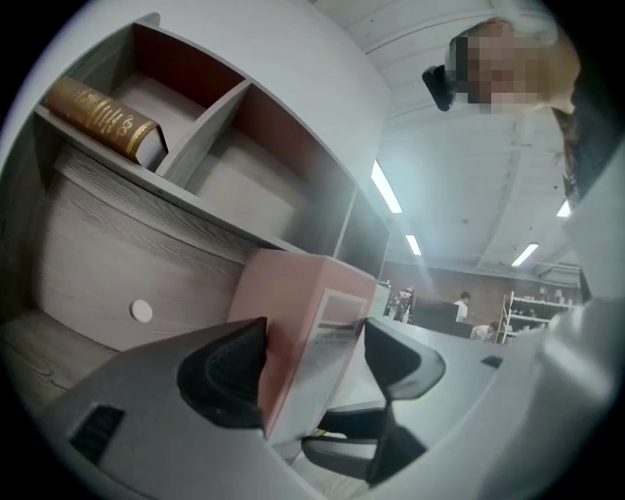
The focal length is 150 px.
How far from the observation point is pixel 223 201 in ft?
0.873

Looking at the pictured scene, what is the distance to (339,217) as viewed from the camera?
33.0 centimetres

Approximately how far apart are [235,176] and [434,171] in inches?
96.00

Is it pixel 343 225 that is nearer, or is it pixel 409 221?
pixel 343 225

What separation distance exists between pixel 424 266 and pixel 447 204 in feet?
6.958

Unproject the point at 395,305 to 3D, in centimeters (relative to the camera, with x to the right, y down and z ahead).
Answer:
(131.4, 89.5, 212.3)

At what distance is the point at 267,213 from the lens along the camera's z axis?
33.2 centimetres

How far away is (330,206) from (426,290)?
13.559ft

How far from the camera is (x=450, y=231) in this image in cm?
250.7

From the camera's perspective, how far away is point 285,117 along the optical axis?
207 mm

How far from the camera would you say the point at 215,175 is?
247 millimetres

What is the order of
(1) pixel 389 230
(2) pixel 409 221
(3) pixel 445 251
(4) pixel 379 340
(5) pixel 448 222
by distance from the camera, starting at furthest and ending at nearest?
(3) pixel 445 251
(2) pixel 409 221
(5) pixel 448 222
(1) pixel 389 230
(4) pixel 379 340

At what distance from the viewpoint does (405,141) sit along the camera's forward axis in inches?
55.55

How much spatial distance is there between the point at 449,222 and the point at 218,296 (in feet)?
11.677

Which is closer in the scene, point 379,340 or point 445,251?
point 379,340

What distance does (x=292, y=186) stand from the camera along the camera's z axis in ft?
1.204

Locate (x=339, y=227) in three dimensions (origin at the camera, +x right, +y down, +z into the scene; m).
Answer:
(0.054, -0.050, 0.318)
